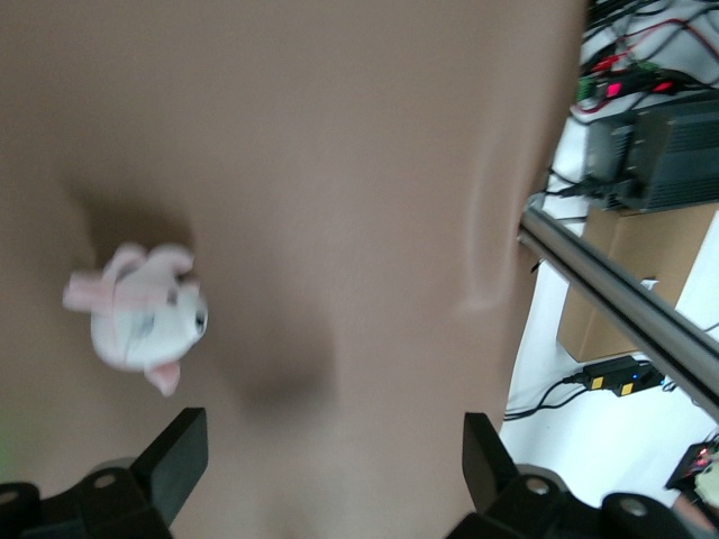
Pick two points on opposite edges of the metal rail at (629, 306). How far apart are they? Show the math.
Actual span ≈ 5.1 cm
Opposite edges: (613, 324), (646, 288)
Span in the image = sqrt((646 - 613)^2 + (324 - 288)^2) = 49 px
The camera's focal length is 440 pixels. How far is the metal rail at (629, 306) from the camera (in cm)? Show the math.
Depth = focal length * actual span / span in the image = 440 * 5.1 / 49 = 45.8 cm
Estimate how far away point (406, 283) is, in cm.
64.3
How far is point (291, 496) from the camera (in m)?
0.885
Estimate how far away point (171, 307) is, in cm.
45.8
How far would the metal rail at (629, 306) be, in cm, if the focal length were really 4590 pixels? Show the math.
Depth = focal length * actual span / span in the image = 4590 * 5.1 / 49 = 477.7 cm
